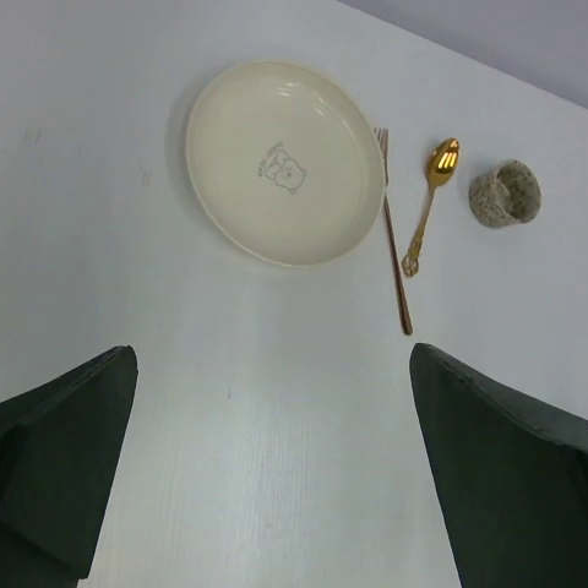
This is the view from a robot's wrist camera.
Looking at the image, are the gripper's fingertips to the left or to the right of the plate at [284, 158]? left
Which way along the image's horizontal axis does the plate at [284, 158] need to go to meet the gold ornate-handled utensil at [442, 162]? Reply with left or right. right
